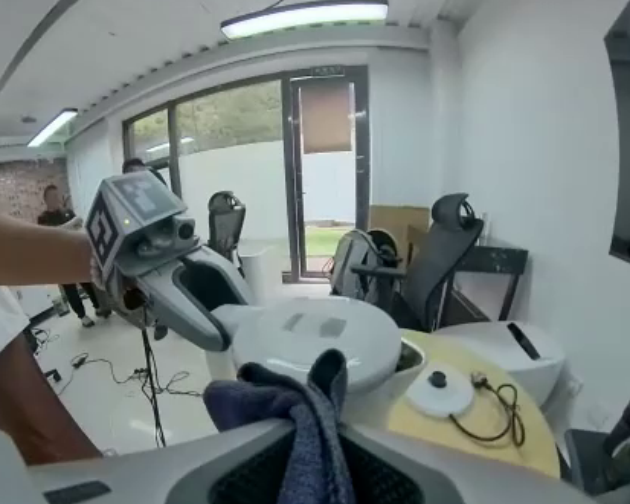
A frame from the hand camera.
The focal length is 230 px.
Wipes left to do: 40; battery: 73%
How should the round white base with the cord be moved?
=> Lift it level, keeping the cord clear.
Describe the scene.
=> A gripper holds a dark blue cloth in a bright white room, above a round white lid and a yellow table. A person's arm on the left reaches to a grey device with black and white markers. Behind are office chairs, a backpack, a glass door and people in the background.
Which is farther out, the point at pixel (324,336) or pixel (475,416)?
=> Pixel (475,416).
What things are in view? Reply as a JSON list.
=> ["dark blue cloth", "gripper", "grey device with markers", "yellow table", "round white base with cord", "round white lid", "office chairs", "backpack", "glass door", "ceiling lights", "people"]
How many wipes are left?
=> There are 40 wipes left to do.
